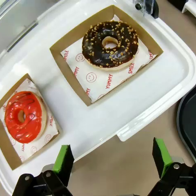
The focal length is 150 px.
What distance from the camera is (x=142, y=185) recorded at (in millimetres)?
206

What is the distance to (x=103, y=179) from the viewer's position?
22.1 cm

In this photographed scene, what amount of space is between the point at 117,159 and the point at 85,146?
0.056 metres

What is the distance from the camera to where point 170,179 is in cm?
7.0

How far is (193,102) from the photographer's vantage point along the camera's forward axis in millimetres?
208

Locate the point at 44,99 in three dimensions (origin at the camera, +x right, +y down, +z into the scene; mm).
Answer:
(-93, 3, 245)

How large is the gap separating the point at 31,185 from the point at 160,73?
225mm

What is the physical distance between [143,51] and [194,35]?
116 mm

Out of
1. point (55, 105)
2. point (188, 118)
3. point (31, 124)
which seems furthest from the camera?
point (55, 105)

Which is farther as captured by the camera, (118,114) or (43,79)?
(43,79)

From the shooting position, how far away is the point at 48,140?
0.244 metres

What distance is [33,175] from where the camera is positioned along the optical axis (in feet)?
0.796

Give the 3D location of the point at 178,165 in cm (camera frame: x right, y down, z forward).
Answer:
(5.4, 4.5, 8.2)

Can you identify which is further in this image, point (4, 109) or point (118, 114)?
point (4, 109)

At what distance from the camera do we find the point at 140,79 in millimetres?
228

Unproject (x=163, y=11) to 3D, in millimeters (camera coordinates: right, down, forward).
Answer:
(131, -176, 244)

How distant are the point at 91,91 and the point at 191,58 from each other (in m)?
0.177

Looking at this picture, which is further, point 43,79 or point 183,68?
point 43,79

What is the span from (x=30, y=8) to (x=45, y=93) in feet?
0.614

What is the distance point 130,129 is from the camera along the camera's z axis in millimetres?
210

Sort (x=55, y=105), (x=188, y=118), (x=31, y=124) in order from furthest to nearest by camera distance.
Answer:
(x=55, y=105) → (x=31, y=124) → (x=188, y=118)

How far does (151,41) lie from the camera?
21.8 centimetres

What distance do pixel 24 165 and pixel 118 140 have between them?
19.5 centimetres
